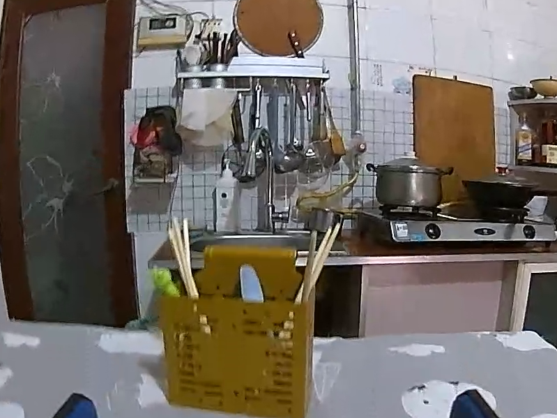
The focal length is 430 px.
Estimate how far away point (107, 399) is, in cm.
44.4
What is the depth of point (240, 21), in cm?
154.0
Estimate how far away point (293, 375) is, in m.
0.413
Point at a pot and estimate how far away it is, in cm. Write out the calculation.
Pixel: (407, 182)
Opposite edges: (407, 207), (410, 157)
Span in pixels = √((410 - 407)² + (207 - 157)²) = 50 px
True span ≈ 17.1 cm
Depth = focal length · true span / span in pixels = 430 · 17.1 / 50 = 147.1 cm
